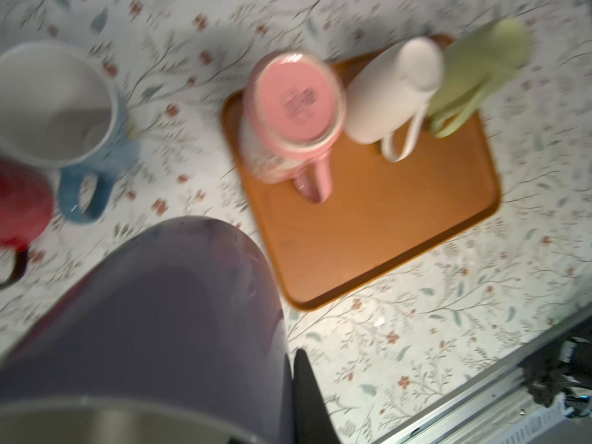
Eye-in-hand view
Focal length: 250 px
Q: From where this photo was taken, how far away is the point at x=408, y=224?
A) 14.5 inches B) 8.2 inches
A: A
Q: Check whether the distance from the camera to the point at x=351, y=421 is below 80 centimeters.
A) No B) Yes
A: B
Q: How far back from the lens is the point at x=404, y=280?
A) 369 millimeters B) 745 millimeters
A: A
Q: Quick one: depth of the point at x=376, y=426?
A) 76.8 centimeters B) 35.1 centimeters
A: B
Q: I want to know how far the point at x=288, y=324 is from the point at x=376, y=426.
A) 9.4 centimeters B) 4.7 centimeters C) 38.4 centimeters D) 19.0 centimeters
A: D
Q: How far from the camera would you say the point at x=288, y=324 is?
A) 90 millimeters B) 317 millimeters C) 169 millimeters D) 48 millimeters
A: B
